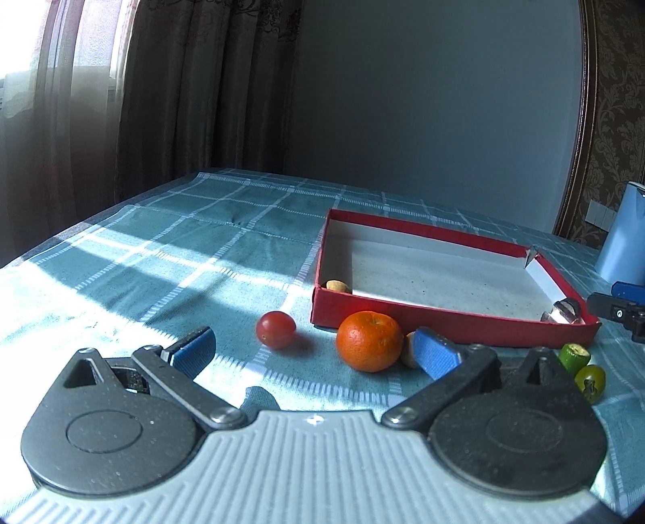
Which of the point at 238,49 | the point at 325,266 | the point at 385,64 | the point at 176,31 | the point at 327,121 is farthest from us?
the point at 327,121

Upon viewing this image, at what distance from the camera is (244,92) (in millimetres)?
921

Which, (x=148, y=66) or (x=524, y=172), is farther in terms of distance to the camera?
(x=524, y=172)

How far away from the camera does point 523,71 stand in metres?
0.80

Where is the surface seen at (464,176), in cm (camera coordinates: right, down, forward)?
(60.0, -32.2, 107.7)

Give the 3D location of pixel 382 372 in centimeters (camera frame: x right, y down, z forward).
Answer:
(4.5, 7.9, 18.9)

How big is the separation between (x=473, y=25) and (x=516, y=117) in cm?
42.6

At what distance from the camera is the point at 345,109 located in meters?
1.18

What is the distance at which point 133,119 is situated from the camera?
2.177ft

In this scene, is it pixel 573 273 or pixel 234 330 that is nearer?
pixel 234 330

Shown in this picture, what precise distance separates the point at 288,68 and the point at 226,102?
45.3 cm

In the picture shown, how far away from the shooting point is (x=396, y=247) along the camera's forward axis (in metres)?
0.37

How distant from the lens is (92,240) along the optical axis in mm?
285

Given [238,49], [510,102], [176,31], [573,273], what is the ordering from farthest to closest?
1. [510,102]
2. [238,49]
3. [176,31]
4. [573,273]

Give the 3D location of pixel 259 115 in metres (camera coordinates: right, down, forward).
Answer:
(-0.225, -0.570, 1.114)

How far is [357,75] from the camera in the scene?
1.10m

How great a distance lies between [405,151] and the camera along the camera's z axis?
114.4 cm

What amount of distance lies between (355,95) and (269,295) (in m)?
1.16

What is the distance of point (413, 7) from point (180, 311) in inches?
54.42

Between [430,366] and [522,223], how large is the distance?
1215 mm

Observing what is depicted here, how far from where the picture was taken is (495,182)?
40.28 inches

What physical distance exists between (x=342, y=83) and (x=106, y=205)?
1.03 metres

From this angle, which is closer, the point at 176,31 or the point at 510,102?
the point at 176,31
